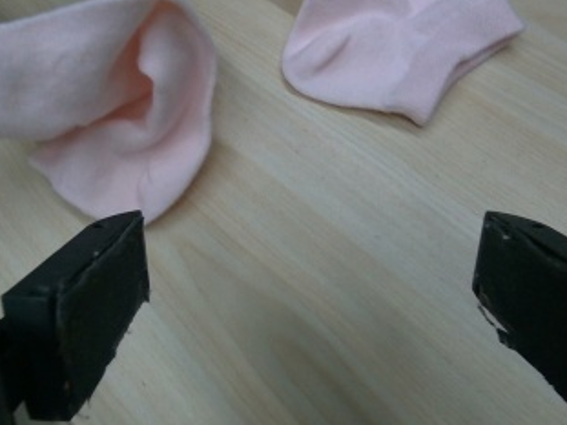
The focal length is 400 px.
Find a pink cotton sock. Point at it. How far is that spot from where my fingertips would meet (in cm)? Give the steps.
Where the fingertips would meet: at (307, 229), depth ≈ 11.2 cm
Pink cotton sock: at (385, 42), depth ≈ 16.8 cm
Forward = object depth − fingertip depth = 16.8 − 11.2 = 5.6 cm
Right of the fingertips ≈ 3.8 cm
Down from the fingertips ≈ -7.6 cm
Straight-line distance = √(forward² + right² + down²) = √(5.6² + 3.8² + (-7.6)²) = 10.2 cm
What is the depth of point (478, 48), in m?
0.161
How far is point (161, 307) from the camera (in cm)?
14.0
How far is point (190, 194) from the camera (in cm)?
15.6
